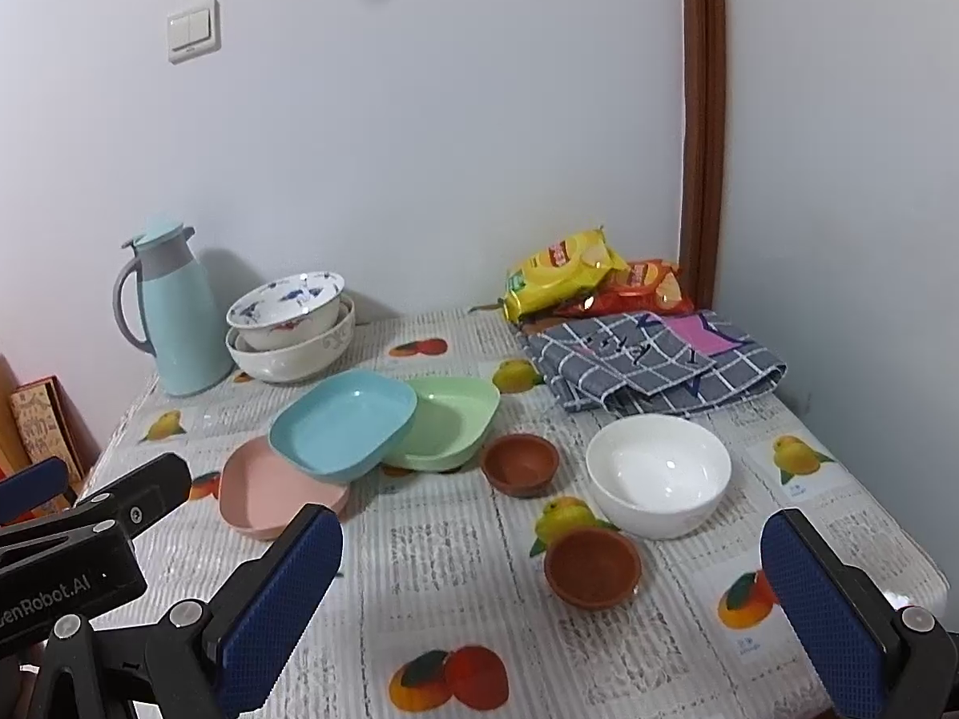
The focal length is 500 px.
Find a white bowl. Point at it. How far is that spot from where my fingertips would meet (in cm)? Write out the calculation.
Where the fingertips would meet: pixel (556, 506), depth ≈ 12.9 cm
White bowl: pixel (660, 471), depth ≈ 44.4 cm
Forward = object depth − fingertip depth = 44.4 − 12.9 = 31.5 cm
Right of the fingertips ≈ 9.9 cm
Down from the fingertips ≈ 5.8 cm
Distance = √(forward² + right² + down²) = √(31.5² + 9.9² + 5.8²) = 33.5 cm
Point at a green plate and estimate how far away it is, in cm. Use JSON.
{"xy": [455, 406], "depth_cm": 55.8}
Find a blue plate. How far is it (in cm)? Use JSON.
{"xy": [348, 421], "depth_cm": 48.0}
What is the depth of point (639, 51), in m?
0.679
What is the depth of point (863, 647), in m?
0.062
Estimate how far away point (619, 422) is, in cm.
44.2
